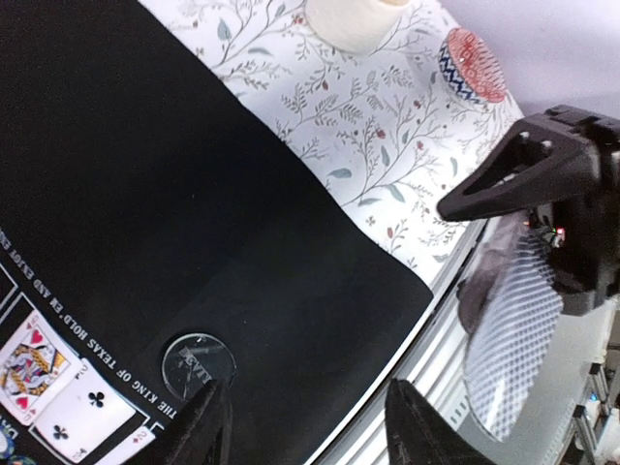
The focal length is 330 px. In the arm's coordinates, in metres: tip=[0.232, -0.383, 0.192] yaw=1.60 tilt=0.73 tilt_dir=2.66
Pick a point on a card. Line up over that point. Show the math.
Card: at (87, 412)
Going straight down, the gripper lands at: (221, 328)
Error right in the picture ≈ -0.116 m
Error up in the picture ≈ -0.076 m
Picture right, in the arm's axes = (cos(yaw), sin(yaw)) = (cos(1.60), sin(1.60)) = (-0.029, 1.000)
Picture up, in the arm's axes = (-sin(yaw), cos(yaw)) = (-1.000, -0.029)
Move = error right × picture right + error up × picture up = -0.116 × (-0.029, 1.000) + (-0.076) × (-1.000, -0.029) = (0.079, -0.114) m
Goal = tip + move = (0.232, -0.383) + (0.079, -0.114) = (0.311, -0.497) m
Length of the move = √(0.079² + (-0.114)²) = 0.139 m
Lined up before the move (within 0.02 m)? 0.139 ≥ 0.02, so no
